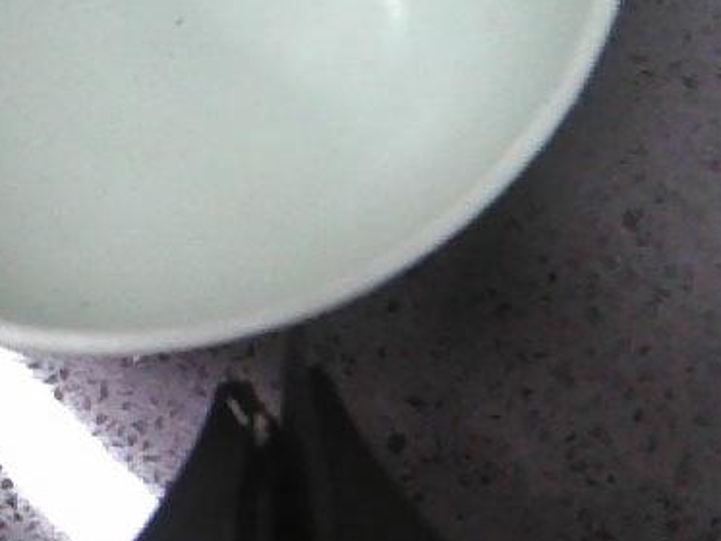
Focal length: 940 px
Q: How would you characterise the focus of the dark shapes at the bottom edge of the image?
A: The dark shapes at the bottom edge are noticeably blurred.
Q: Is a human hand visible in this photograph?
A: No, there is no human hand visible in this photograph.
Q: Tell me how far it is between the spot at pixel <511, 368> and the green bowl near <130, 22>.
A: About 9.1 centimetres, straight-line.
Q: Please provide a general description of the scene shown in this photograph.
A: A pale, smooth, rounded vessel resembling a bowl fills much of the upper left of the view, resting on or held above a speckled pinkish-grey surface. Dark, blurred gripper fingers extend upward from the bottom edge towards its rim. A bright white patch appears in the lower left corner.
Q: How far away does the spot at pixel <190, 143> sit from the point where this was shot?
A: 16.4 centimetres from the camera.
Q: Give me the range from the camera to the green bowl near <130, 22>.
A: Roughly 16.9 centimetres.
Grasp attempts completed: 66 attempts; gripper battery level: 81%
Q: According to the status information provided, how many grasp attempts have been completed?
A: A total of 66 grasp attempts have been completed.
Q: Which is closer: the spot at pixel <511, 368>, the spot at pixel <302, 538>?
A: The spot at pixel <302, 538>, it seems.
